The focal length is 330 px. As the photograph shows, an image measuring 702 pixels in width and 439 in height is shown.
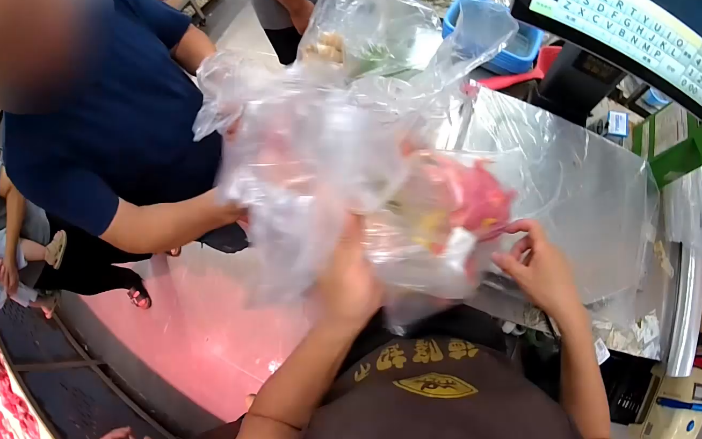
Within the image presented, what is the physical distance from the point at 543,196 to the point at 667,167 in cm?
35.7

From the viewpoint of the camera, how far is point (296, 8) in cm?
80.8

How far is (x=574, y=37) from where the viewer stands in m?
0.304

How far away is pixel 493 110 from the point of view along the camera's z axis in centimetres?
47.4

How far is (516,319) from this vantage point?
54.8 centimetres

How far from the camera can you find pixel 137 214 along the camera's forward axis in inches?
17.18

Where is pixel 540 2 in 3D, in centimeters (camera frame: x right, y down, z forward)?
(22.2, -26.2, 28.3)

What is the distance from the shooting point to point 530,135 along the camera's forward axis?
1.505 ft

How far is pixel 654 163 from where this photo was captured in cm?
44.8

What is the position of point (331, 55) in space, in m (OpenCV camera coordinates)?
(-0.046, -0.323, 0.600)

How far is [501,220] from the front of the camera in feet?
1.193

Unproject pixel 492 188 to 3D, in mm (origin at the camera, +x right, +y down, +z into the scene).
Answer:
(166, -36, 363)

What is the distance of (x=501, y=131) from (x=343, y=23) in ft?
1.031

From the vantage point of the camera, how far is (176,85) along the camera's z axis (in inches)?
18.44
